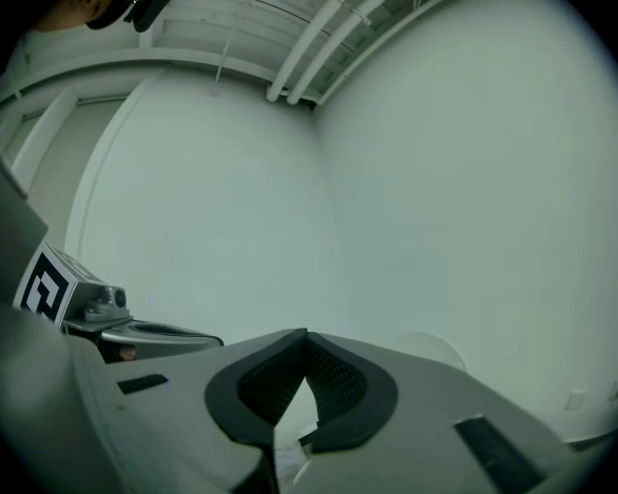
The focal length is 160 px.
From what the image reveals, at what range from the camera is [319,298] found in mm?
848

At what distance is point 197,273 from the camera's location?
56.4 cm

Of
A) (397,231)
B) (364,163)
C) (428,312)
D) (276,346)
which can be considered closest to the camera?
(276,346)

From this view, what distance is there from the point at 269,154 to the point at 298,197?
332 mm

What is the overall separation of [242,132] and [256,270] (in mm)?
842

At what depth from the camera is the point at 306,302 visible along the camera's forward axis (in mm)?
801

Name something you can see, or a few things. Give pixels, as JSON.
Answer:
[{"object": "lid", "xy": [431, 346]}]

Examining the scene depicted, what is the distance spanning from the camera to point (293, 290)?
30.70 inches

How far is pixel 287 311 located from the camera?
73.6 cm

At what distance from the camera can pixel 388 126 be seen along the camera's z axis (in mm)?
683

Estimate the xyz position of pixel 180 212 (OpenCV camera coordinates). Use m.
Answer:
(-0.550, -0.155, 0.573)

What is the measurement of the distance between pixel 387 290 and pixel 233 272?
0.738 metres

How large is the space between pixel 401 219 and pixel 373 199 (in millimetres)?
197

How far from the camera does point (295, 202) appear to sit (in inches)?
36.06

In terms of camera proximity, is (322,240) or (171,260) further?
(322,240)

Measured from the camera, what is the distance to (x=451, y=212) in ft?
1.587

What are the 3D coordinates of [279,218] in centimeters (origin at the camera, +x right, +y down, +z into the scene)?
(-15.5, -15.2, 83.4)

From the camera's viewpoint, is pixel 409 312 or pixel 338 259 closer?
pixel 409 312
